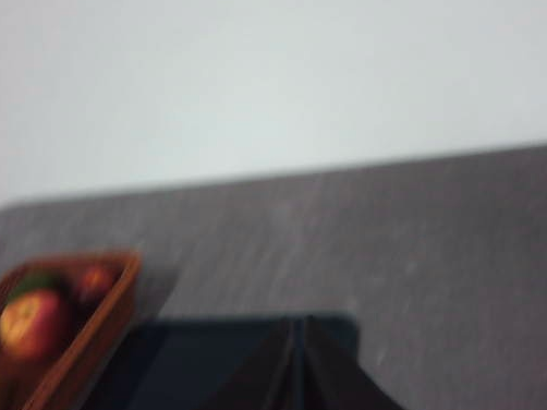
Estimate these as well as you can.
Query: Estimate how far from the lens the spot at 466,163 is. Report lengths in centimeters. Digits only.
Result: 71.2
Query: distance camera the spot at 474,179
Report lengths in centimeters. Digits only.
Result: 67.0
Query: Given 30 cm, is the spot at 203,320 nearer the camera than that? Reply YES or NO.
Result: NO
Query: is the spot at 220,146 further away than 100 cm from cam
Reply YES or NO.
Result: NO
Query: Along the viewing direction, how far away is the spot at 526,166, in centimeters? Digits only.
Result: 66.3
